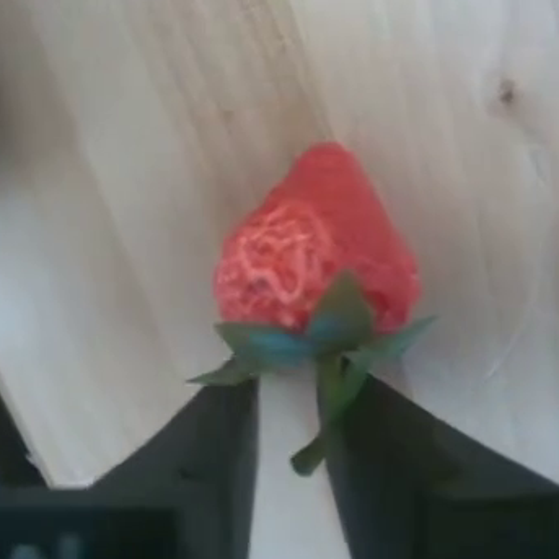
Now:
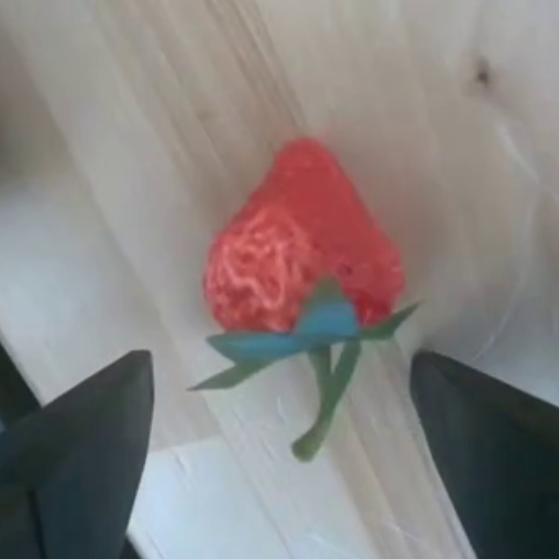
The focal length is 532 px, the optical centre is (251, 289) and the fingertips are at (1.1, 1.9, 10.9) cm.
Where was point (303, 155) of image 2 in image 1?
[327, 156]
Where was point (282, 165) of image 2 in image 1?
[305, 164]
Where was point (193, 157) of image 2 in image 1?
[209, 155]
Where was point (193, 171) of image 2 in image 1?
[207, 169]
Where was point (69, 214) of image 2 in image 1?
[69, 205]
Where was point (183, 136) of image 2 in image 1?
[201, 133]
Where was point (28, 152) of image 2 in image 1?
[34, 141]
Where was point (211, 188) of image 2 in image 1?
[224, 187]
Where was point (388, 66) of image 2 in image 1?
[416, 78]
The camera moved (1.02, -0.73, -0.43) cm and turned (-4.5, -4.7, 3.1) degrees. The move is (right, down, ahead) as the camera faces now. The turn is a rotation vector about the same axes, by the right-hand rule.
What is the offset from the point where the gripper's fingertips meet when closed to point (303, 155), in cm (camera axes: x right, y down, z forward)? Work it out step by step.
In image 1: (327, 156)
Lens distortion: small
Corrected for the turn = (327, 156) rotated by (4.5, 4.7, -3.1) degrees = (366, 103)
Shift in x = 366 - 303 = 63 px
Pixels from centre = 366 - 251 = 115 px
Depth = (focal length * move right - pixels from centre * move ahead) / shift = (532 * 1.02 - 115 * (-0.43)) / 63 = (542.64 - (-49.45)) / 63 = 592.09 / 63 = 9.4 cm
Right of the camera = (x - centre x) * depth / focal length = (303 - 251) * 9.4 / 532 = 0.9 cm
Down from the camera = (y - centre y) * depth / focal length = (155 - 289) * 9.4 / 532 = -2.4 cm
From the fingertips = (right, down, depth) - fingertips = (0.9, -2.4, 9.4) - (1.1, 1.9, 10.9) = (-0.2, -4.3, -1.5) cm
Is that point where the fingertips would close? no
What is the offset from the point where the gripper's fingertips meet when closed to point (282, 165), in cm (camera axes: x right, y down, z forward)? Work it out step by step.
In image 1: (305, 164)
Lens distortion: small
Corrected for the turn = (305, 164) rotated by (4.5, 4.7, -3.1) degrees = (343, 113)
Shift in x = 343 - 282 = 61 px
Pixels from centre = 343 - 251 = 92 px
Depth = (focal length * move right - pixels from centre * move ahead) / shift = (532 * 1.02 - 92 * (-0.43)) / 61 = (542.64 - (-39.56)) / 61 = 582.2 / 61 = 9.5 cm
Right of the camera = (x - centre x) * depth / focal length = (282 - 251) * 9.5 / 532 = 0.6 cm
Down from the camera = (y - centre y) * depth / focal length = (165 - 289) * 9.5 / 532 = -2.2 cm
From the fingertips = (right, down, depth) - fingertips = (0.6, -2.2, 9.5) - (1.1, 1.9, 10.9) = (-0.5, -4.1, -1.4) cm
Is that point where the fingertips would close? no
